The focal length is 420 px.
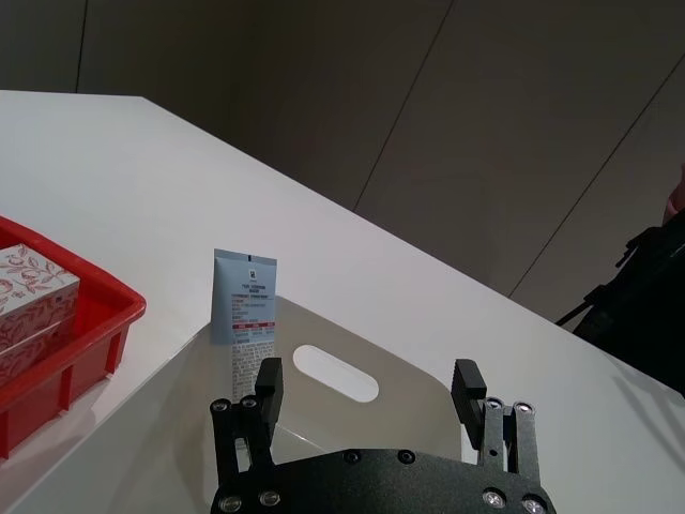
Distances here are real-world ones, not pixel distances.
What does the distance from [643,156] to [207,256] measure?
11.158ft

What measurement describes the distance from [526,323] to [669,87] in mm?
2907

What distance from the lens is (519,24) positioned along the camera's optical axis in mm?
2875

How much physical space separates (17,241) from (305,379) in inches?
10.71

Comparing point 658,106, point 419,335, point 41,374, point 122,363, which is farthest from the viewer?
point 658,106

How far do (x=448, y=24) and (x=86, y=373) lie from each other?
11.113 ft

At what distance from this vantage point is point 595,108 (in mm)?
2948

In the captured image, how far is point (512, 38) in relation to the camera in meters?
2.93

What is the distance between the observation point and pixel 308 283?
25.88 inches

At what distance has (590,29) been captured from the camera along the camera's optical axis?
2.75 m

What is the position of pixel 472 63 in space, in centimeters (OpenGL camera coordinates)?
(94.7, 144.9, -309.4)

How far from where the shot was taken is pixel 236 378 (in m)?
0.30

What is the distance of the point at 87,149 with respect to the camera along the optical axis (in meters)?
0.69

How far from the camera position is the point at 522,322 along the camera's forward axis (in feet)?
2.68

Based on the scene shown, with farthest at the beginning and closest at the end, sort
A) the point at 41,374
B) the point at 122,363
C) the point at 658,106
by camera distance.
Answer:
the point at 658,106 > the point at 122,363 > the point at 41,374

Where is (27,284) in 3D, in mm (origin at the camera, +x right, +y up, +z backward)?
(-233, -18, -306)

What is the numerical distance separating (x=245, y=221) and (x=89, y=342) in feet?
1.47

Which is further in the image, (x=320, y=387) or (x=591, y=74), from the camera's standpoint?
(x=591, y=74)

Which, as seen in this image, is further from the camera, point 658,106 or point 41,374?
point 658,106

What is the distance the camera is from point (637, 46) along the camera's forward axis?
2710mm

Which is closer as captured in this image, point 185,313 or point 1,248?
point 1,248

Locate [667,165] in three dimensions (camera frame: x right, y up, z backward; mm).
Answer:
(2272, 662, -2931)

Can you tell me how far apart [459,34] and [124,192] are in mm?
3075
